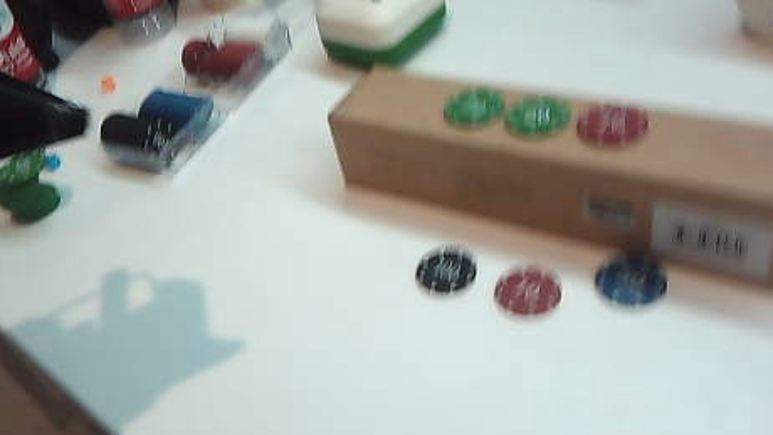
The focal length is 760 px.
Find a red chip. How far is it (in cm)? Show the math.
Pixel: (526, 291)
Opposite edges: (494, 291), (560, 291)
Apparent size = 560 − 494 = 66 px
True size ≈ 3.8 cm
Depth = focal length × true size / apparent size = 760 × 3.8 / 66 = 43.8 cm
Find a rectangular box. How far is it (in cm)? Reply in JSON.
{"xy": [715, 193], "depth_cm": 39.9}
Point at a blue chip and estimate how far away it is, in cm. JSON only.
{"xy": [632, 281], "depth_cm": 44.6}
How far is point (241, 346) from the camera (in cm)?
48.7
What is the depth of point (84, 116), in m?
0.335
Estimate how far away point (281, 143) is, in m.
0.637
